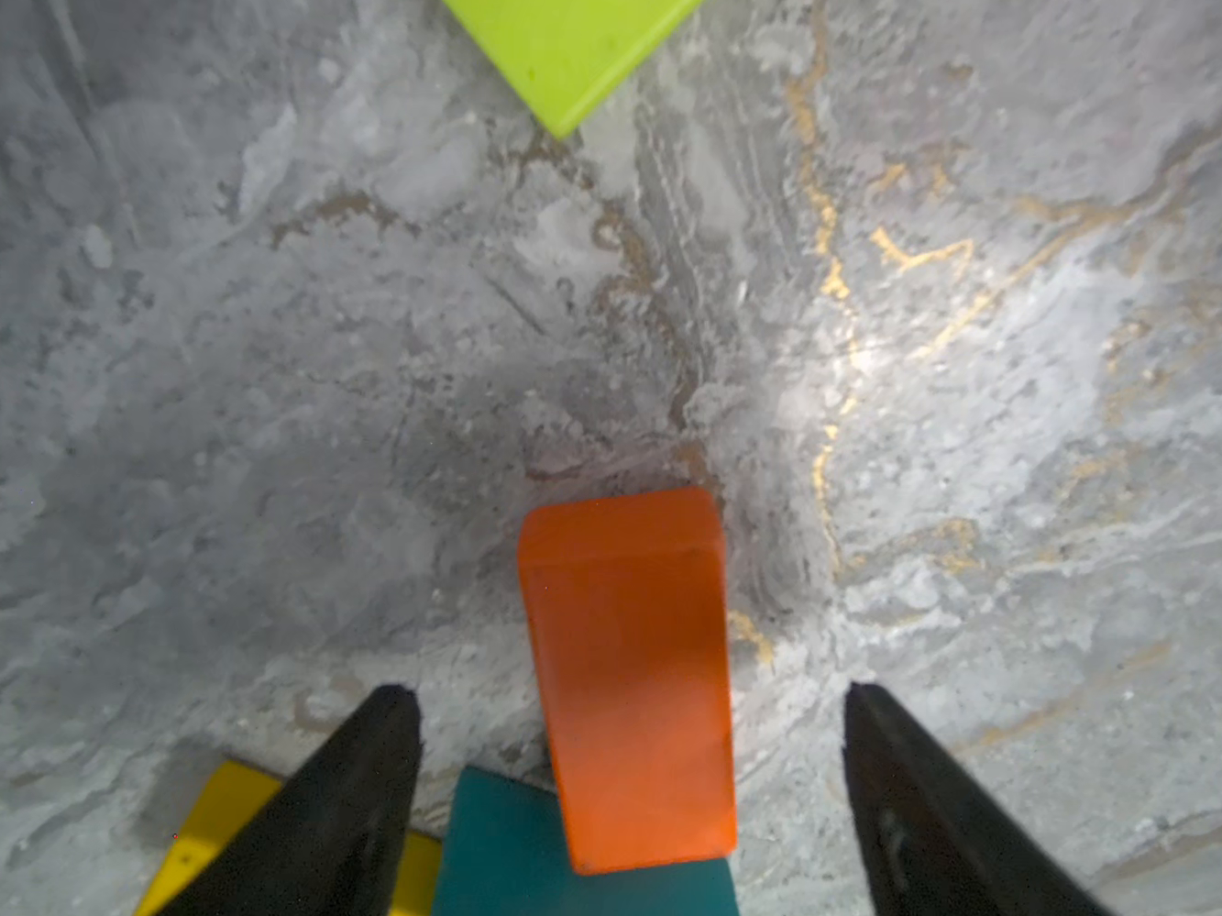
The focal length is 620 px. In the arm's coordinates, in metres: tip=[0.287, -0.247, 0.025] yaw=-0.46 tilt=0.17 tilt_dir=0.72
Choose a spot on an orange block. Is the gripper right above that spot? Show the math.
Orange block: at (625, 614)
Where the gripper would land: (634, 722)
Gap right in the picture: about -0.002 m
Gap up in the picture: about 0.021 m
Picture right, in the arm's axes = (cos(yaw), sin(yaw)) = (cos(-0.46), sin(-0.46)) = (0.896, -0.444)
Picture up, in the arm's axes = (-sin(yaw), cos(yaw)) = (0.444, 0.896)
Move = gap right * picture right + gap up * picture up = -0.002 * (0.896, -0.444) + 0.021 * (0.444, 0.896) = (0.008, 0.020) m
New position = tip + move = (0.287, -0.247) + (0.008, 0.020) = (0.295, -0.227) m
Distance to move = sqrt(0.008^2 + 0.020^2) = 0.022 m
Lined up (within 0.02 m)? 0.022 >= 0.02, so no
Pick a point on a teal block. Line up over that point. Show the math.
Teal block: at (510, 884)
Where the gripper would land: (634, 722)
Gap right in the picture: about -0.021 m
Gap up in the picture: about -0.028 m
Picture right, in the arm's axes = (cos(yaw), sin(yaw)) = (cos(-0.46), sin(-0.46)) = (0.896, -0.444)
Picture up, in the arm's axes = (-sin(yaw), cos(yaw)) = (0.444, 0.896)
Move = gap right * picture right + gap up * picture up = -0.021 * (0.896, -0.444) + (-0.028) * (0.444, 0.896) = (-0.031, -0.016) m
New position = tip + move = (0.287, -0.247) + (-0.031, -0.016) = (0.256, -0.263) m
Distance to move = sqrt((-0.031)^2 + (-0.016)^2) = 0.035 m
Already lined up (within 0.02 m)? 0.035 >= 0.02, so no
